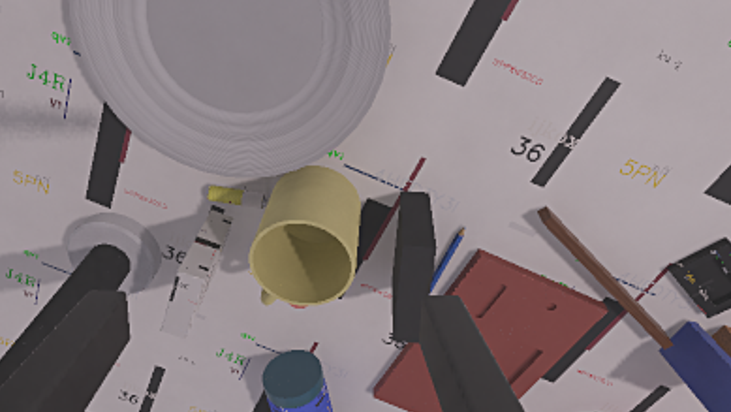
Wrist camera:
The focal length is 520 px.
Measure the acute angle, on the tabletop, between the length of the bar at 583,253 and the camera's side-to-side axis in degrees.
46°
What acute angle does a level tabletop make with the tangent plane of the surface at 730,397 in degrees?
74°
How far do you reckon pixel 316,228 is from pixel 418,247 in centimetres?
12.3 centimeters
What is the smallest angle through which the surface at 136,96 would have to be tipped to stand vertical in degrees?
64°
